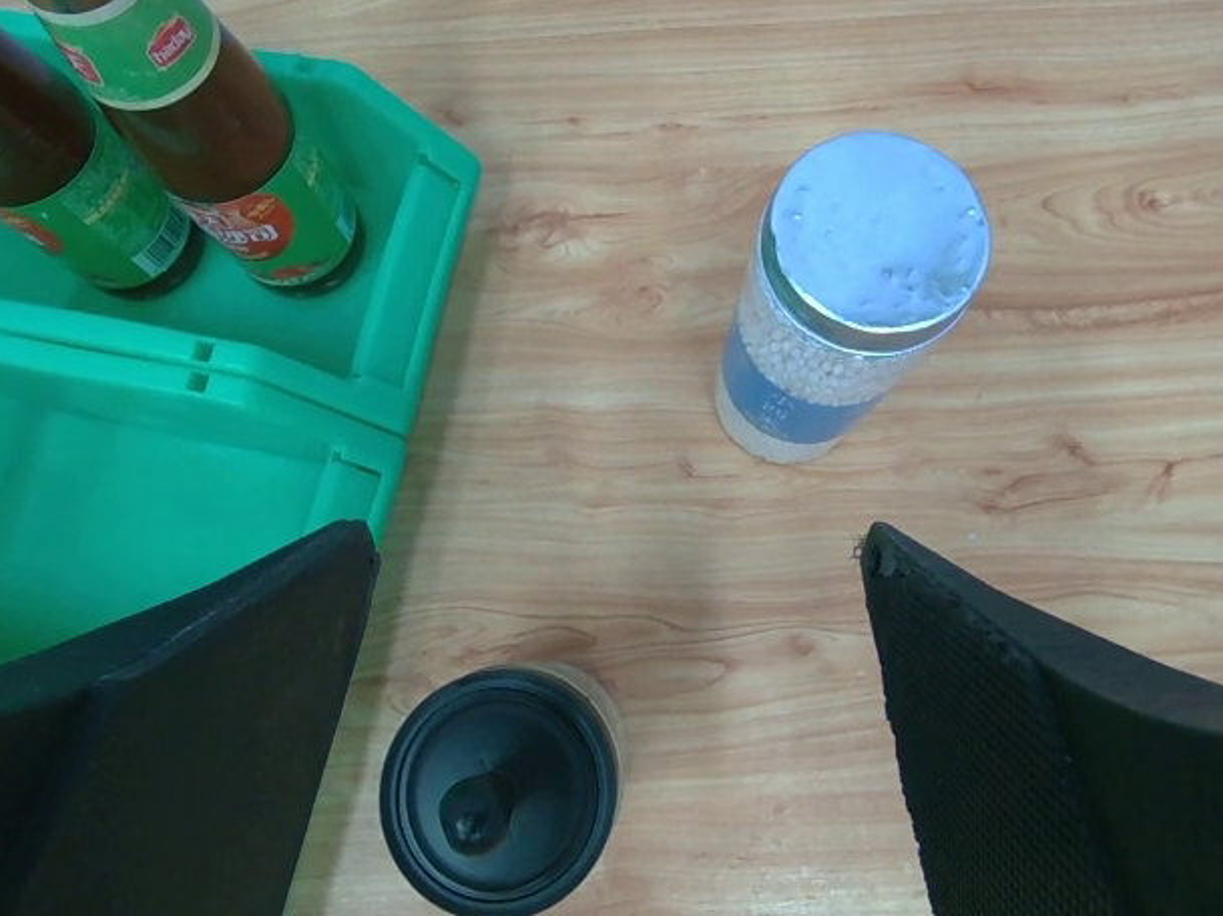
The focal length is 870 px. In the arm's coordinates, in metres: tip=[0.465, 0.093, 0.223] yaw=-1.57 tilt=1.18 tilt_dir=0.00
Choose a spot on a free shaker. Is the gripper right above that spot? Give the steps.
Free shaker: pixel (499, 792)
Where the gripper would land: (631, 632)
Gap right in the picture ≈ -0.028 m
Gap up in the picture ≈ -0.047 m
Picture right, in the arm's axes = (cos(yaw), sin(yaw)) = (cos(-1.57), sin(-1.57)) = (0.001, -1.000)
Picture up, in the arm's axes = (-sin(yaw), cos(yaw)) = (1.000, 0.001)
Move = gap right × picture right + gap up × picture up = -0.028 × (0.001, -1.000) + (-0.047) × (1.000, 0.001) = (-0.047, 0.028) m
Target = tip + move = (0.465, 0.093) + (-0.047, 0.028) = (0.418, 0.121) m
Distance to move = √((-0.047)² + 0.028²) = 0.055 m
Lined up (within 0.02 m)? 0.055 ≥ 0.02, so no
